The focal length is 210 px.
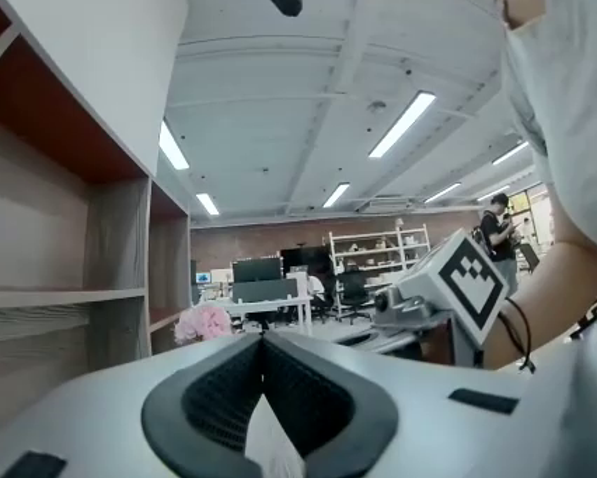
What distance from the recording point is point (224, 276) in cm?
449.4

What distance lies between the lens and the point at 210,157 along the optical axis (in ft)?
9.510

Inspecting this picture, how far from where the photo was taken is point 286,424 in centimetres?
8.6

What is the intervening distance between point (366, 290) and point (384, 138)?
3388 millimetres

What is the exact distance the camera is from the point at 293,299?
8.532 feet

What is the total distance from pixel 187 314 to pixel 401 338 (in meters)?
0.386

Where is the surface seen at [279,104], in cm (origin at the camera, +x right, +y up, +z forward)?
(-17.3, 153.1, 215.2)

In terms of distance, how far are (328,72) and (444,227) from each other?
5.036 metres

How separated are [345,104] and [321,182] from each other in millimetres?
2156

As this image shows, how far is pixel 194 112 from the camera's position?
1.971 m

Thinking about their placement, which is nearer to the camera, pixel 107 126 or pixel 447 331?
pixel 447 331

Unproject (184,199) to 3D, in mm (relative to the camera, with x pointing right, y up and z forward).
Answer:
(-2473, 870, 4126)

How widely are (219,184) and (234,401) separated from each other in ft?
13.532

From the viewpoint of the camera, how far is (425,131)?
2.971 m

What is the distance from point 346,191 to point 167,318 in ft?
16.187

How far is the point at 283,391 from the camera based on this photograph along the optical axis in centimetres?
8.8

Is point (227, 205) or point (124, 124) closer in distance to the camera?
point (124, 124)

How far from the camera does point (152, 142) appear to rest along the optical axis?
2.018 ft

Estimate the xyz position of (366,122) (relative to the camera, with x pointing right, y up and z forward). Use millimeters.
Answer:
(968, 1575, 2675)

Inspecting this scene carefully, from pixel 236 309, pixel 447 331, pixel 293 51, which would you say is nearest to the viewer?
pixel 447 331

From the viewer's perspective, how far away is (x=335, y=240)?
198.61 inches

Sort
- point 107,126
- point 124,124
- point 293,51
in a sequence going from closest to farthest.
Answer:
point 107,126
point 124,124
point 293,51

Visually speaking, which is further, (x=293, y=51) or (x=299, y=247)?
(x=299, y=247)
